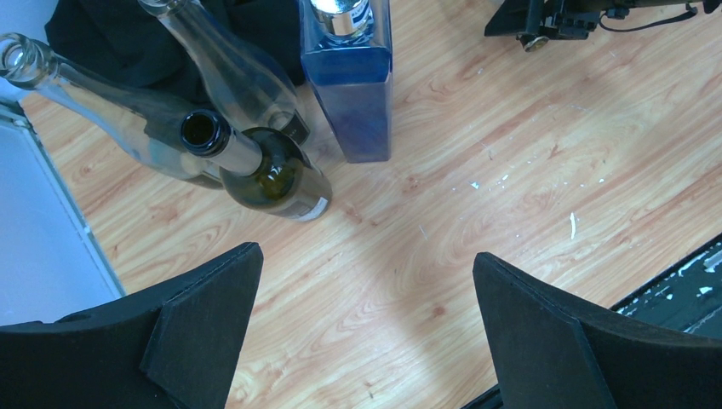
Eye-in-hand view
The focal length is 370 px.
(1) Treated as a south-up map, would the dark bottle at pixel (274, 182) lie to the north of the blue bottle at pixel (344, 25)?
Solution: yes
(2) In the camera image, which side of the dark bottle at pixel (274, 182), right or left, is the one nearer the gripper?
Solution: right
